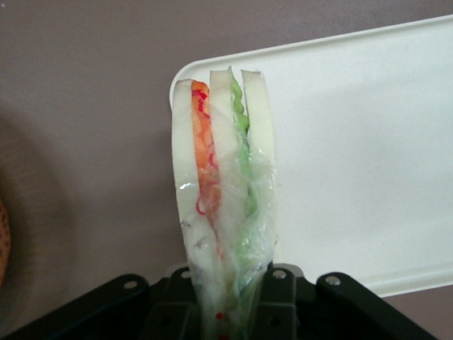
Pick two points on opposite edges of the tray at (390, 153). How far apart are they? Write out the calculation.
True span: about 27.4 cm
Edges: (341, 34), (388, 296)
Span in the image = sqrt((388 - 341)^2 + (296 - 34)^2) = 266 px
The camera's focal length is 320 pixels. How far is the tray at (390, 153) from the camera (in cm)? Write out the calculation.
Depth = focal length * true span / span in the image = 320 * 27.4 / 266 = 33.0 cm
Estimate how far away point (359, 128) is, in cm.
31.0
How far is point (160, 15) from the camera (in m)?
0.296
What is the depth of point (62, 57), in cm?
29.9
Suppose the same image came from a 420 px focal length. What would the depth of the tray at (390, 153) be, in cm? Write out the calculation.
Depth = focal length * true span / span in the image = 420 * 27.4 / 266 = 43.3 cm
